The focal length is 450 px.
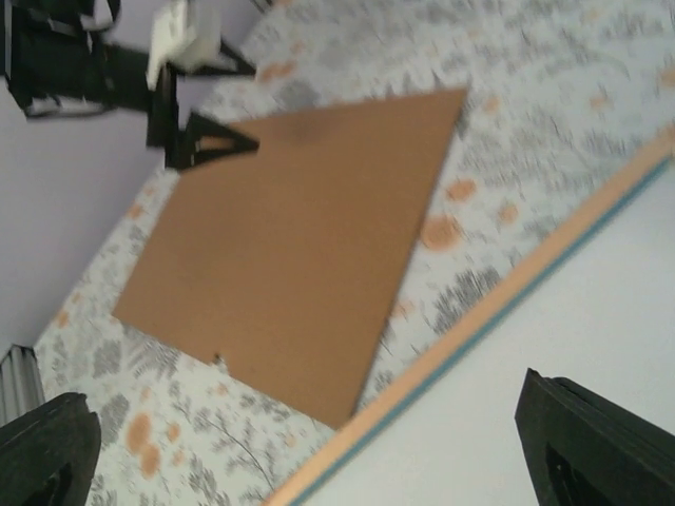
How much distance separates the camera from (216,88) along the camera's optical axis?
706mm

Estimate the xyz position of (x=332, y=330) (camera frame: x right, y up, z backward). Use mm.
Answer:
(-5, -63, -370)

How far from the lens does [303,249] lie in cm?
43.2

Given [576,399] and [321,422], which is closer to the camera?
[576,399]

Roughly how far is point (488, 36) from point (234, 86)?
1.275 ft

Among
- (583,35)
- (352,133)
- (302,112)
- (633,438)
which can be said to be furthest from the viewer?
(302,112)

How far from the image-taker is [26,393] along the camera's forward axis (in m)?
0.630

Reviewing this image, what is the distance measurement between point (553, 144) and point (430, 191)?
92 millimetres

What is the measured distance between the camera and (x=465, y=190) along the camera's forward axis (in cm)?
36.0

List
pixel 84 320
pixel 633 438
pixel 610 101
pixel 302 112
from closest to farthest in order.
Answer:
pixel 633 438
pixel 610 101
pixel 302 112
pixel 84 320

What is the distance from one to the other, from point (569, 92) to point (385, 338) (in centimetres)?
22.7

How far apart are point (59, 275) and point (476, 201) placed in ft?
2.273

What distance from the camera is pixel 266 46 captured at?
26.40 inches

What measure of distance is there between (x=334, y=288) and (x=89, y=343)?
406 mm

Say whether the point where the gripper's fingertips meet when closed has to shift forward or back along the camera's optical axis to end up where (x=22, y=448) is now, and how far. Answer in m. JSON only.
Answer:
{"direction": "back", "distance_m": 0.030}

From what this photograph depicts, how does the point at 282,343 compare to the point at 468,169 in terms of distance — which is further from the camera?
the point at 282,343

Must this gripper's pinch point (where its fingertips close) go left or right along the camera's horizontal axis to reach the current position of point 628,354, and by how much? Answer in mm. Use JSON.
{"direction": "right", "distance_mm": 162}

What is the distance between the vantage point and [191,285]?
1.673 feet

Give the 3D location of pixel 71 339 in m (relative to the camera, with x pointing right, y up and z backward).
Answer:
(-0.389, -0.127, -0.624)

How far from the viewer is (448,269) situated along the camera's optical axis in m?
0.338

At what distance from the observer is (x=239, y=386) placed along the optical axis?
1.317ft

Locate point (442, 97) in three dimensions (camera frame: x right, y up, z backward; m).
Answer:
(0.093, 0.140, -0.417)

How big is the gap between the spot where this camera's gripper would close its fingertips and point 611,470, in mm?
53

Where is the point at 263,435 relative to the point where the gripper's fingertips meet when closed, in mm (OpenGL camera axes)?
(-55, -115, -270)

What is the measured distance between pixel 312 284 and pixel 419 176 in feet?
0.428

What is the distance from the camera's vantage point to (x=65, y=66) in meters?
0.346

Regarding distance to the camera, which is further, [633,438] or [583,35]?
[583,35]
